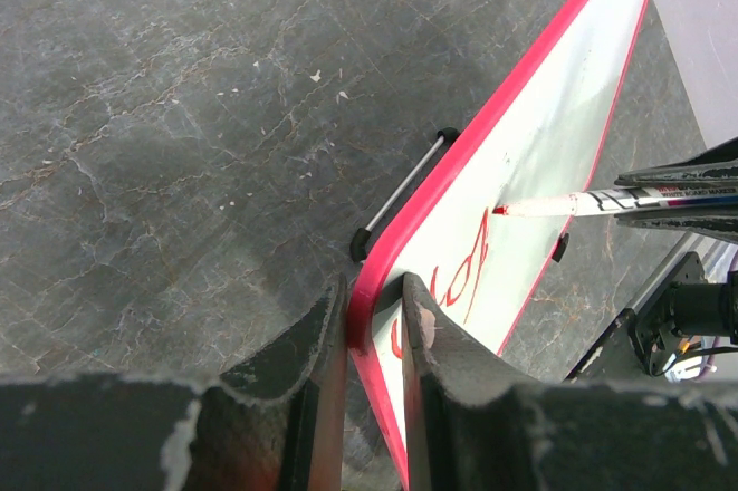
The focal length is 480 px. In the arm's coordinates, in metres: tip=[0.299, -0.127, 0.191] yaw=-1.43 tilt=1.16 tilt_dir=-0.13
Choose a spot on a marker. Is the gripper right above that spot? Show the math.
Marker: pixel (621, 200)
Spot straight below the gripper: (222, 303)
Error right in the picture ~ 0.107 m
Error up in the picture ~ 0.036 m
Picture right, in the arm's axes = (cos(yaw), sin(yaw)) = (cos(-1.43), sin(-1.43)) = (0.140, -0.990)
Picture up, in the arm's axes = (-sin(yaw), cos(yaw)) = (0.990, 0.140)
Move = error right * picture right + error up * picture up = 0.107 * (0.140, -0.990) + 0.036 * (0.990, 0.140) = (0.051, -0.101) m
New position = tip + move = (0.299, -0.127) + (0.051, -0.101) = (0.350, -0.228) m
Length of the move = sqrt(0.051**2 + (-0.101)**2) = 0.113 m
Lined up (within 0.02 m)? 0.113 >= 0.02, so no
